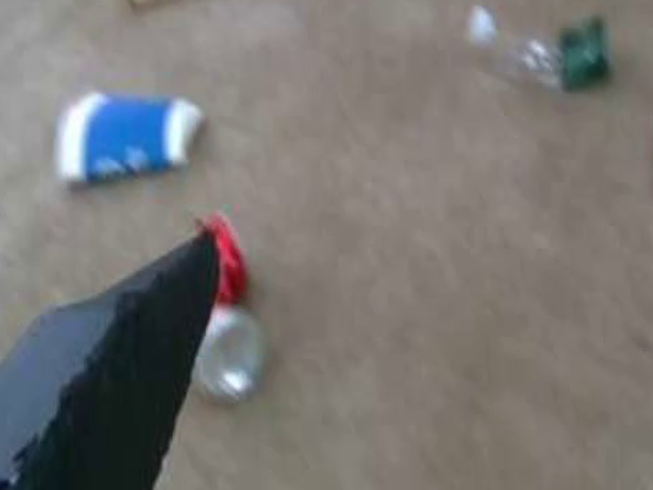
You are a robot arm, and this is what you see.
[request] please estimate depth for the spot at pixel (370, 423)
(in meters)
[reply] 0.475m
[request] Depth to the spot at pixel (412, 469), please. (in meters)
[reply] 0.448m
[request] Give me the depth of the spot at pixel (31, 64). (in meters)
[reply] 0.851m
